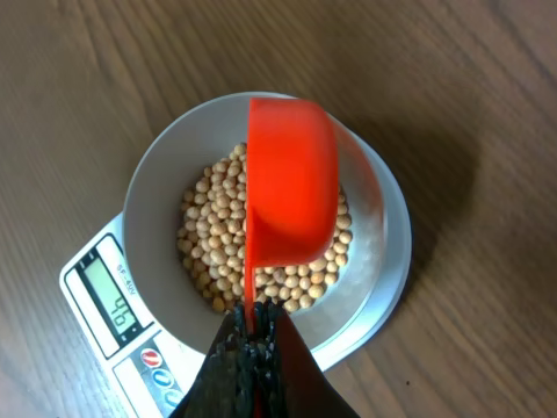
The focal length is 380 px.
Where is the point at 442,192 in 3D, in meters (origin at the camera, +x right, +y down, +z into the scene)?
(0.096, -0.010, 0.231)

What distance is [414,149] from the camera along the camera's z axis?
236 mm

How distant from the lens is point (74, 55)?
0.965 ft

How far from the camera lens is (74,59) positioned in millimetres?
293

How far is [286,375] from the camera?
63 mm

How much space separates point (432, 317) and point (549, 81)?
0.150 meters

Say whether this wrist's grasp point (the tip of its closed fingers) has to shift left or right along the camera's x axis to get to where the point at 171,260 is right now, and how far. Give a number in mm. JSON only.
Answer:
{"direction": "left", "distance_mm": 48}

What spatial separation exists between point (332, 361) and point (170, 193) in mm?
127

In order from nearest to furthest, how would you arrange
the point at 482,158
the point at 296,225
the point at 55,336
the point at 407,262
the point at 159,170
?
the point at 296,225, the point at 159,170, the point at 407,262, the point at 482,158, the point at 55,336

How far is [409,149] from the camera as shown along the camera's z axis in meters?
0.237

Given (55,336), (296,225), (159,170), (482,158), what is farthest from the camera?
(55,336)

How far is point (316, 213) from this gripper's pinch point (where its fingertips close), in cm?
4.3

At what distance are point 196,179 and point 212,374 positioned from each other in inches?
5.92

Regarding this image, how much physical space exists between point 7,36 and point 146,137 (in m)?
0.178

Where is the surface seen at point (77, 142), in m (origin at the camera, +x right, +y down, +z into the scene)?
(-0.159, -0.053, 0.284)

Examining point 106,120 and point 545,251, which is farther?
point 106,120

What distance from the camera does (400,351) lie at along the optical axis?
0.739 ft

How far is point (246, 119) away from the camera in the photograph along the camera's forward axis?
182mm

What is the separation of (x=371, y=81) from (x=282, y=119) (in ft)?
0.489

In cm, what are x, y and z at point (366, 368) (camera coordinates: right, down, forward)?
(5.1, 9.4, 22.7)

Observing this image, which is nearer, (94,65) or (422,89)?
(422,89)

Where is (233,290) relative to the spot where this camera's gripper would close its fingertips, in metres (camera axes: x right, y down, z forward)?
(-0.015, 0.008, 0.100)

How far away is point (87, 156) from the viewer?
0.281m

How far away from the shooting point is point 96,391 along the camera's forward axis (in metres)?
0.258

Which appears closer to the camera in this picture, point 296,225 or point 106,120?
point 296,225

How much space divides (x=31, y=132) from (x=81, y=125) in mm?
49

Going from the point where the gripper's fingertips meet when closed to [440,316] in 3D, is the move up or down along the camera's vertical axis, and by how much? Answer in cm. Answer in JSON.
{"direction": "down", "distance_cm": 2.7}
